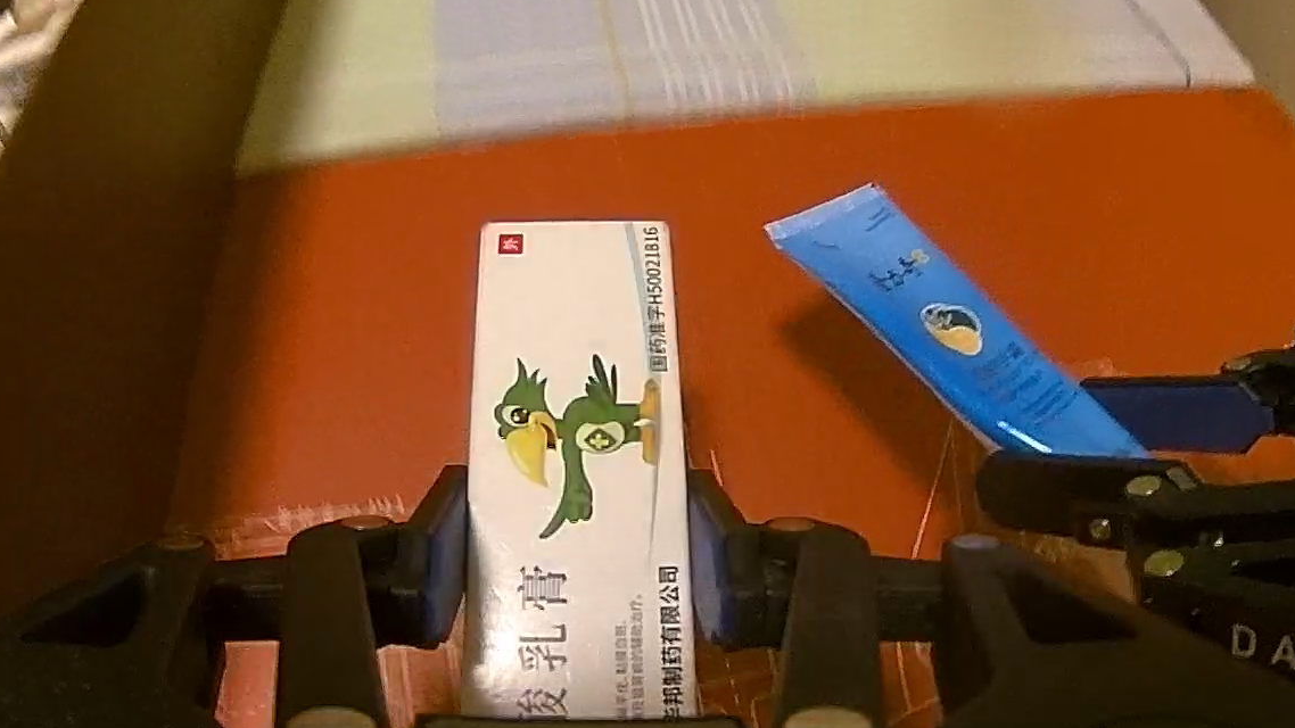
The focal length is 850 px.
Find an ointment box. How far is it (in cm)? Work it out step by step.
Location: (578, 473)
Edges: (469, 470), (685, 470)
Span in the image = 685 - 469 = 216 px
True span ~ 3.7 cm
Distance = focal length * true span / span in the image = 850 * 3.7 / 216 = 14.6 cm
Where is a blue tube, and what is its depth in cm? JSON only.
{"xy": [856, 242], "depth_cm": 22.0}
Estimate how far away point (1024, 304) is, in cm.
27.0
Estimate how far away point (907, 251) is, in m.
0.22
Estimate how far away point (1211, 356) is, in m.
0.26
